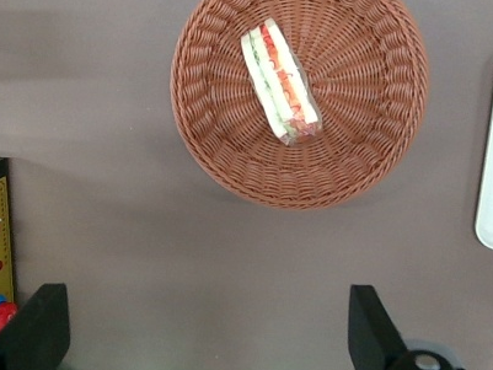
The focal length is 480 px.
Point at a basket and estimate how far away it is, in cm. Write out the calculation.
Position in the image: (368, 21)
Endpoints: (170, 81), (427, 81)
Size in the image = 427 - 170 = 257 px
Real size ≈ 29.2 cm
Distance from the camera = focal length × real size / size in the image = 480 × 29.2 / 257 = 54.5 cm
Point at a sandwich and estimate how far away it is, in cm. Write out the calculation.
Position in the image: (282, 80)
Endpoints: (255, 91), (303, 72)
Size in the image = √((303 - 255)² + (91 - 72)²) = 52 px
Real size ≈ 5.5 cm
Distance from the camera = focal length × real size / size in the image = 480 × 5.5 / 52 = 50.8 cm
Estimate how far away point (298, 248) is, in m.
0.648
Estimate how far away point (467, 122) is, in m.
0.596
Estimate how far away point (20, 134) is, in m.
0.637
